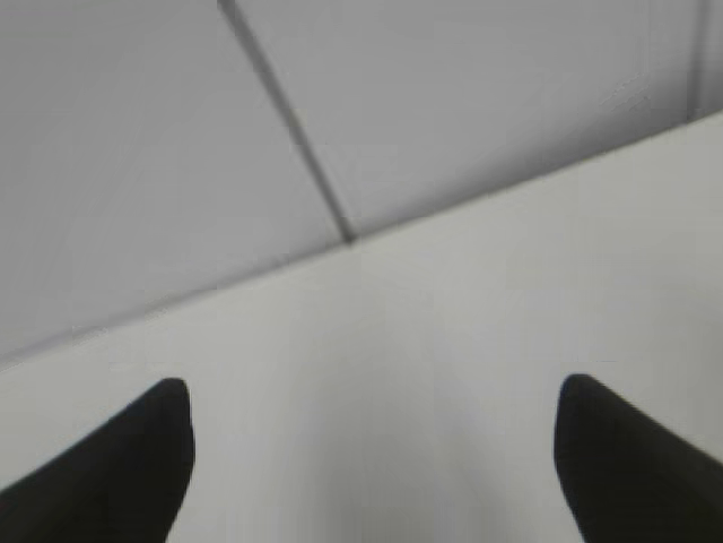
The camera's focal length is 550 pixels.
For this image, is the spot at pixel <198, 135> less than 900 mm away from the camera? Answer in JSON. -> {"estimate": true}
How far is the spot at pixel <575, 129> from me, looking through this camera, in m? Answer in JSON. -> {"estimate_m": 0.501}
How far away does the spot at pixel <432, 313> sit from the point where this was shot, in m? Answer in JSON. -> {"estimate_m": 0.448}
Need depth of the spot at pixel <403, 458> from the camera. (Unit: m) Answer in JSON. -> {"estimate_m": 0.381}
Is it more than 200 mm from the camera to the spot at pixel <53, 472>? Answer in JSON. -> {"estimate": false}
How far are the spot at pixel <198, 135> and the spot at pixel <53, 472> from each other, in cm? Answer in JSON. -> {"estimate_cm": 36.0}
